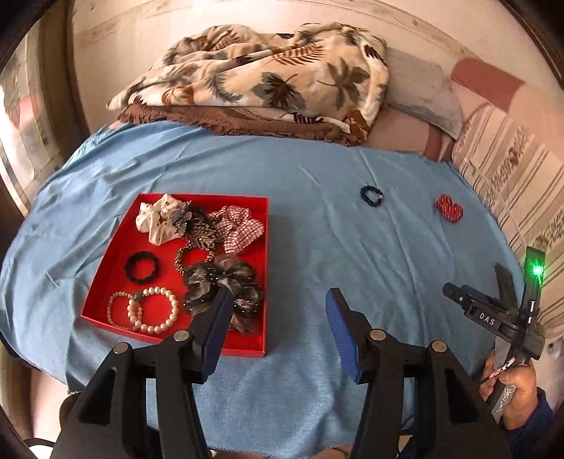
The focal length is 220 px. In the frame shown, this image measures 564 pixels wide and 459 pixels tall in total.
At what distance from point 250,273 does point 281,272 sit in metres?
0.065

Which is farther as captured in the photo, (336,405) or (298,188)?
(298,188)

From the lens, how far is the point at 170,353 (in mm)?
62

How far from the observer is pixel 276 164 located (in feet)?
1.565

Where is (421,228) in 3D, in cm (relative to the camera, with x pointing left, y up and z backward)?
(-29.8, 1.6, -38.8)

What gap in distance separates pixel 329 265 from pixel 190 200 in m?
0.248

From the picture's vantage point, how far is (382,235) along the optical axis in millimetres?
368

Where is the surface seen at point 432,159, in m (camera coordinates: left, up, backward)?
(-0.585, 0.297, -0.642)

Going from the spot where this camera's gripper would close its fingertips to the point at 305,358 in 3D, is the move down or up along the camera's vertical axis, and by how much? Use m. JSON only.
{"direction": "down", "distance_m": 0.106}

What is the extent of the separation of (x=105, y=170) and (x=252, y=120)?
438 millimetres

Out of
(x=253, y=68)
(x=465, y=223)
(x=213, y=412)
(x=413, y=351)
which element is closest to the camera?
(x=413, y=351)

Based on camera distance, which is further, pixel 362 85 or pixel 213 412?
pixel 362 85

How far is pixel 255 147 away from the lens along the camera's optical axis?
1.718ft

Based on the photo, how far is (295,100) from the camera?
486 millimetres

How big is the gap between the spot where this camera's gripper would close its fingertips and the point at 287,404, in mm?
158

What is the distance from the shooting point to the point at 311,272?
11.97 inches

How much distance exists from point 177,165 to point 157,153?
0.334ft

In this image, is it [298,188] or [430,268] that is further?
[298,188]

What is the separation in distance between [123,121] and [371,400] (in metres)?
0.963

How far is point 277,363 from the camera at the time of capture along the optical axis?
0.215 m

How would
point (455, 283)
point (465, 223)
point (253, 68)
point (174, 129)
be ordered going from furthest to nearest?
point (174, 129) > point (253, 68) > point (465, 223) > point (455, 283)

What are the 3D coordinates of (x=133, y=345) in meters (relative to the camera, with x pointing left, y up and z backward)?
(0.178, -0.132, -0.192)

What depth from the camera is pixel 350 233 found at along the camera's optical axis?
1.186 ft

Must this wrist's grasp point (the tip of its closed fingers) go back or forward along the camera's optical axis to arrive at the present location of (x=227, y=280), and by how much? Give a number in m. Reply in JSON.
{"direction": "forward", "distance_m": 0.094}

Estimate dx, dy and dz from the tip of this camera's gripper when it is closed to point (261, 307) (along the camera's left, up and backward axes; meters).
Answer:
(0.021, -0.044, -0.101)

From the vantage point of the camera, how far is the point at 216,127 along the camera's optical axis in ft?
1.834

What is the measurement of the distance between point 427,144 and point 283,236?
2.253 ft
